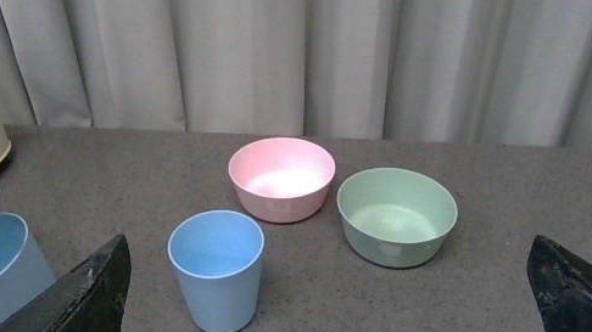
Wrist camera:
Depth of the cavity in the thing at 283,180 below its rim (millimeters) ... 43 millimeters
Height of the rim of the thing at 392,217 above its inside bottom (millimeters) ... 45 millimeters
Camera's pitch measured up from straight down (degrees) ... 56°
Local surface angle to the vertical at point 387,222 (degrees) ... 86°
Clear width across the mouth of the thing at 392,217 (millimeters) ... 115 millimeters
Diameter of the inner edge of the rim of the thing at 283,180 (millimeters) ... 119 millimeters
